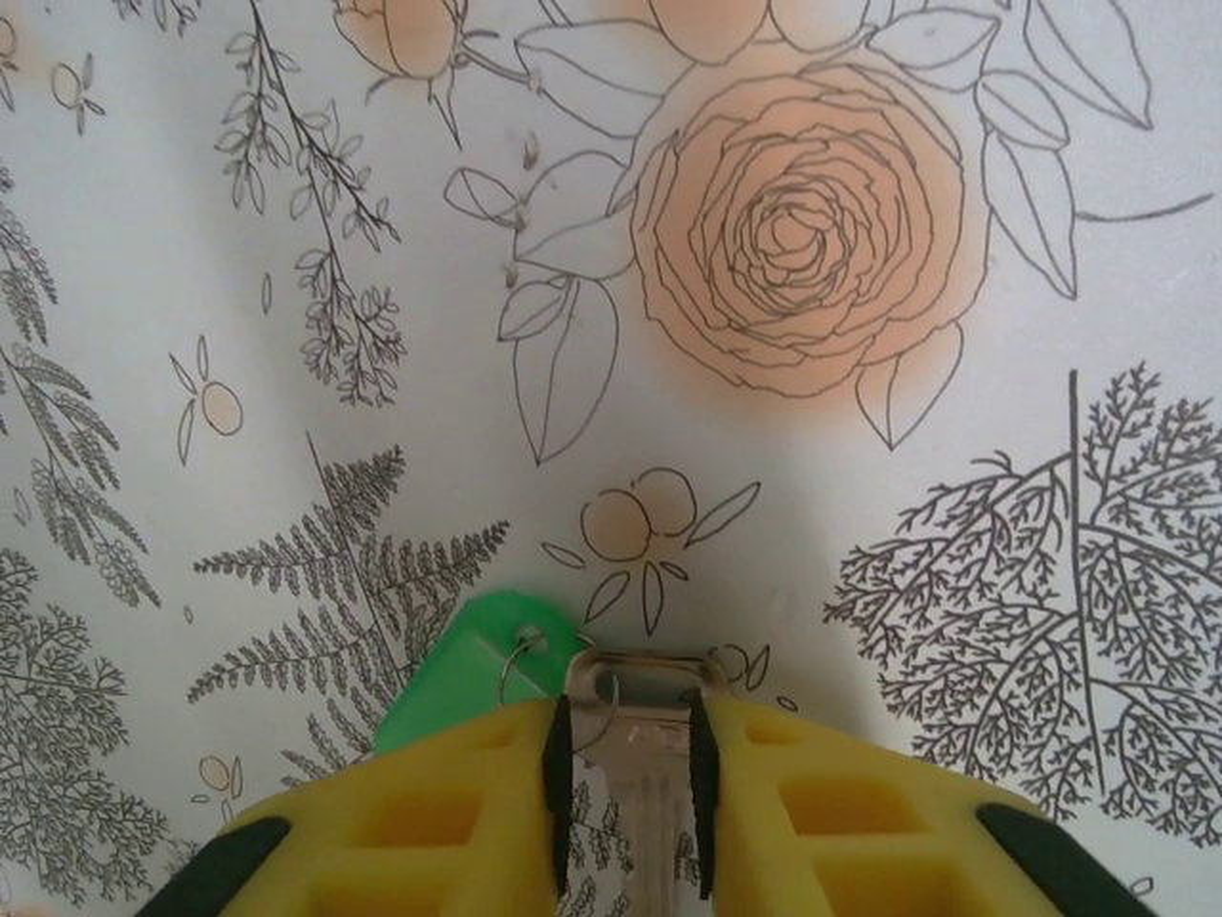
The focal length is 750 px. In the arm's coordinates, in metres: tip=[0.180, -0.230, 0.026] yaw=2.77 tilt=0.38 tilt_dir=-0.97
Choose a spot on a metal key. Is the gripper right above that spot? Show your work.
Metal key: at (634, 740)
Spot straight below the gripper: (658, 682)
Gap right in the picture ≈ -0.004 m
Gap up in the picture ≈ -0.010 m
Picture right, in the arm's axes = (cos(yaw), sin(yaw)) = (cos(2.77), sin(2.77)) = (-0.932, 0.363)
Picture up, in the arm's axes = (-sin(yaw), cos(yaw)) = (-0.363, -0.932)
Move = gap right * picture right + gap up * picture up = -0.004 * (-0.932, 0.363) + (-0.010) * (-0.363, -0.932) = (0.007, 0.008) m
Goal = tip + move = (0.180, -0.230) + (0.007, 0.008) = (0.187, -0.222) m
Distance to move = sqrt(0.007^2 + 0.008^2) = 0.011 m
Lined up (within 0.02 m)? 0.011 < 0.02, so yes
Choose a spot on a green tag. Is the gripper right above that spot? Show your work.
Green tag: at (455, 682)
Spot straight below the gripper: (658, 682)
Gap right in the picture ≈ -0.032 m
Gap up in the picture ≈ -0.005 m
Picture right, in the arm's axes = (cos(yaw), sin(yaw)) = (cos(2.77), sin(2.77)) = (-0.932, 0.363)
Picture up, in the arm's axes = (-sin(yaw), cos(yaw)) = (-0.363, -0.932)
Move = gap right * picture right + gap up * picture up = -0.032 * (-0.932, 0.363) + (-0.005) * (-0.363, -0.932) = (0.032, -0.007) m
Goal = tip + move = (0.180, -0.230) + (0.032, -0.007) = (0.212, -0.237) m
Distance to move = sqrt(0.032^2 + (-0.007)^2) = 0.033 m
Lined up (within 0.02 m)? 0.033 >= 0.02, so no
